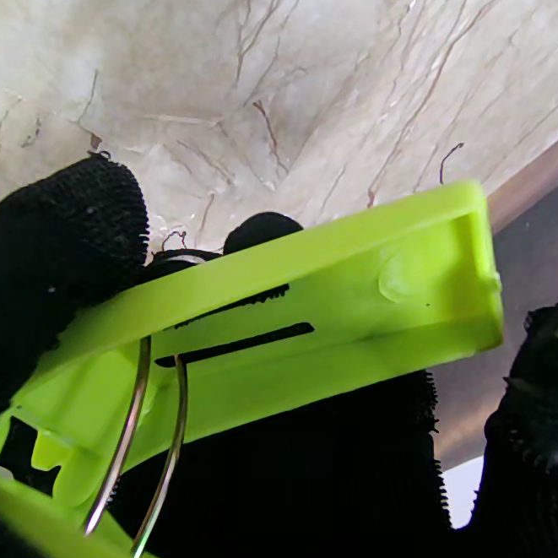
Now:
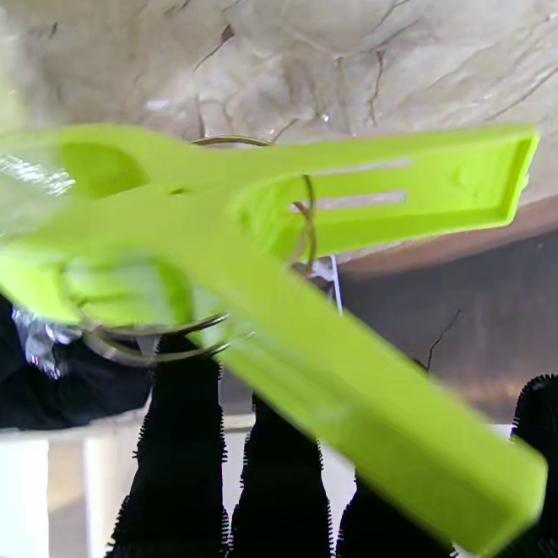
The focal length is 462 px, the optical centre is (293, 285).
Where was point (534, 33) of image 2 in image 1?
[403, 27]
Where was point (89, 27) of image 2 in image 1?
out of view
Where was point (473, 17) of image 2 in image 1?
[329, 35]
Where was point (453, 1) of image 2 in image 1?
[298, 28]
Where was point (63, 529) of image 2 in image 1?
out of view
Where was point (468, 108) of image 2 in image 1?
[380, 121]
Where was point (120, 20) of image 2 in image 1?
out of view
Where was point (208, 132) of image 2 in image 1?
hidden
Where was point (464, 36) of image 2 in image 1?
[331, 56]
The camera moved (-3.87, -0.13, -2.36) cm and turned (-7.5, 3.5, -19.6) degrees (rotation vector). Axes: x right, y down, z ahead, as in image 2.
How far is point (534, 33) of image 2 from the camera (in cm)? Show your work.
Same point in image 1: (403, 27)
Lens distortion: small
With the camera's turn undone = (403, 27) rotated by (7.5, -3.5, 19.6) degrees = (477, 1)
Shift in x = 477 − 534 = -57 px
Pixels from centre = 477 − 293 = 184 px
Depth = (focal length × move right − pixels from centre × move ahead) ÷ shift = (462 × (-3.87) − 184 × (-2.36)) ÷ (-57) = (-1787.94 − (-434.24)) ÷ (-57) = -1353.7 ÷ (-57) = 23.7 cm
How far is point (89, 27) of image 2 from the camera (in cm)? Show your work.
Same point in image 1: out of view, so can't triangulate
Depth by eye ≈ 20.1 cm
